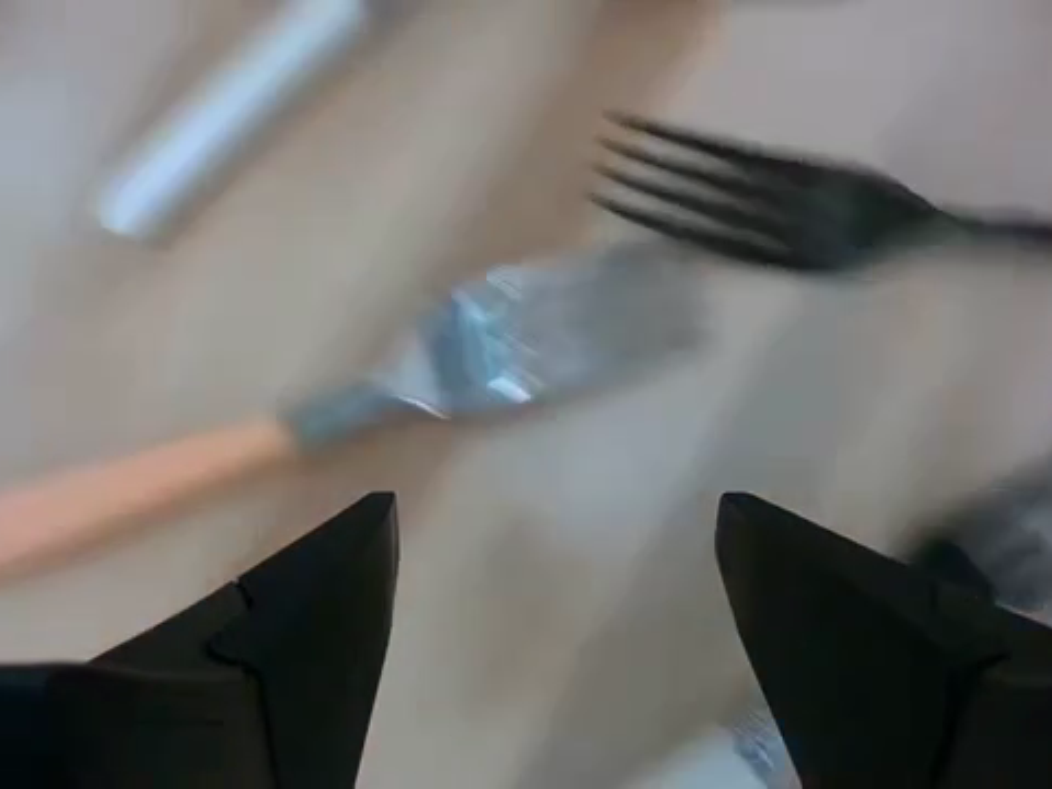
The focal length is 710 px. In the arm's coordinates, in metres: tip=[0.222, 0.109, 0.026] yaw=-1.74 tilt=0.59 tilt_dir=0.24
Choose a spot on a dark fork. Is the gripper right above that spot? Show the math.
Dark fork: pixel (816, 209)
Going straight down, the gripper lands at: (586, 527)
Gap right in the image ≈ 0.046 m
Gap up in the image ≈ 0.060 m
Image right, in the arm's axes = (cos(yaw), sin(yaw)) = (cos(-1.74), sin(-1.74)) = (-0.168, -0.986)
Image up, in the arm's axes = (-sin(yaw), cos(yaw)) = (0.986, -0.168)
Move = gap right × image right + gap up × image up = 0.046 × (-0.168, -0.986) + 0.060 × (0.986, -0.168) = (0.051, -0.055) m
New position = tip + move = (0.222, 0.109) + (0.051, -0.055) = (0.273, 0.054) m
Distance to move = √(0.051² + (-0.055)²) = 0.075 m
Lined up (within 0.02 m)? 0.075 ≥ 0.02, so no
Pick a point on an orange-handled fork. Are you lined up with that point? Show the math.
Orange-handled fork: pixel (312, 417)
Going straight down, the gripper lands at: (586, 527)
Gap right in the image ≈ -0.060 m
Gap up in the image ≈ 0.024 m
Image right, in the arm's axes = (cos(yaw), sin(yaw)) = (cos(-1.74), sin(-1.74)) = (-0.168, -0.986)
Image up, in the arm's axes = (-sin(yaw), cos(yaw)) = (0.986, -0.168)
Move = gap right × image right + gap up × image up = -0.060 × (-0.168, -0.986) + 0.024 × (0.986, -0.168) = (0.034, 0.055) m
New position = tip + move = (0.222, 0.109) + (0.034, 0.055) = (0.256, 0.164) m
Distance to move = √(0.034² + 0.055²) = 0.065 m
Lined up (within 0.02 m)? 0.065 ≥ 0.02, so no
